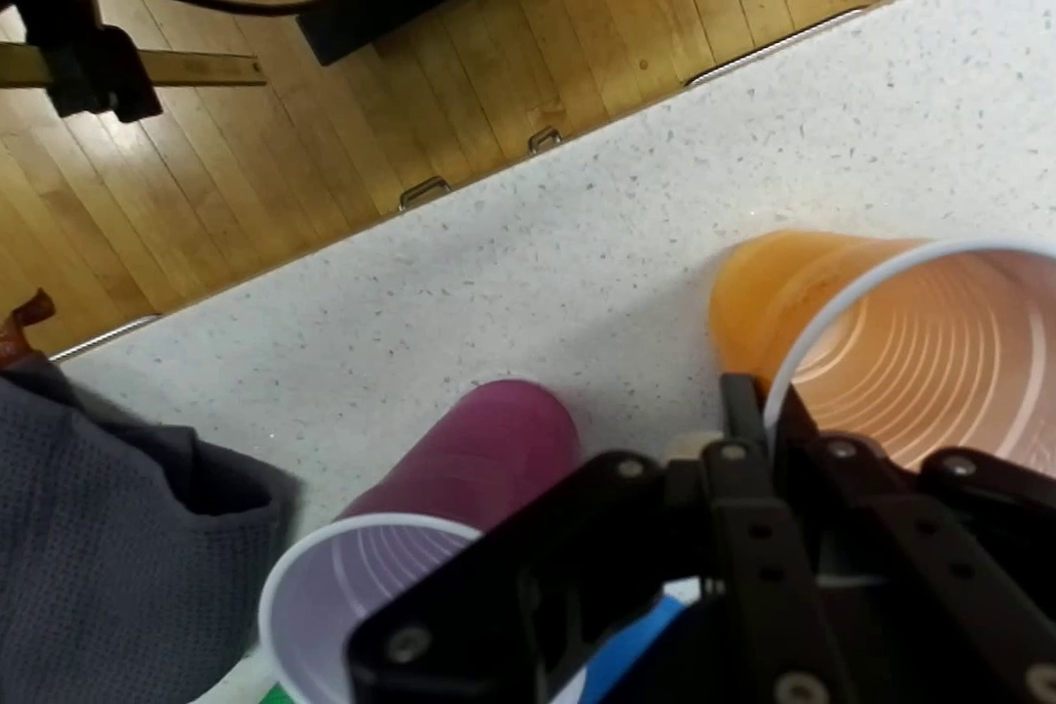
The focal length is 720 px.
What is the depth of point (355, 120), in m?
1.126
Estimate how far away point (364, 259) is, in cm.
28.1
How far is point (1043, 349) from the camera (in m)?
0.176
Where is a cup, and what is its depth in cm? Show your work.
Location: (492, 456)
Edge pixels: (276, 669), (545, 390)
Apparent span = sqrt((545 - 276)**2 + (669 - 390)**2) = 388 px
Physical span ~ 13.0 cm
Distance = focal length * physical span / apparent span = 720 * 13.0 / 388 = 24.1 cm
